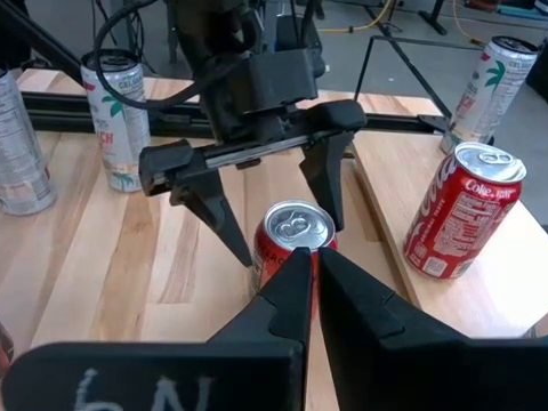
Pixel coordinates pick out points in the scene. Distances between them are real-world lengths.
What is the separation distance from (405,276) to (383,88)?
2.655 metres

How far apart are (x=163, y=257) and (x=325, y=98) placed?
45.3 cm

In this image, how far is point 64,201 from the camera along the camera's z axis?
0.439 meters

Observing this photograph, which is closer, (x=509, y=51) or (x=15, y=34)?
(x=509, y=51)

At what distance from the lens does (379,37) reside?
333.8cm

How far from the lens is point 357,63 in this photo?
3003mm

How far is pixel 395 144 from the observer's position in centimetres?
52.8

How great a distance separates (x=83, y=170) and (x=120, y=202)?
8.0 cm

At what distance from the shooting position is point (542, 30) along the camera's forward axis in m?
3.855

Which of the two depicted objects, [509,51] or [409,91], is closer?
[509,51]

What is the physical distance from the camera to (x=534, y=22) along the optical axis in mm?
4091

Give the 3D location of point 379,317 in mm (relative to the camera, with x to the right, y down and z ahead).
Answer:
(19, 20, 65)

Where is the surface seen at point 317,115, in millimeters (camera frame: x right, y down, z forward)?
(36, -73, 303)

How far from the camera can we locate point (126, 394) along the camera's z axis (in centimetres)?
3.6

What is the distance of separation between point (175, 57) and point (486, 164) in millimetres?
2525

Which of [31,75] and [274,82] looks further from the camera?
[31,75]

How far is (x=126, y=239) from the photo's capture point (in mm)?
408
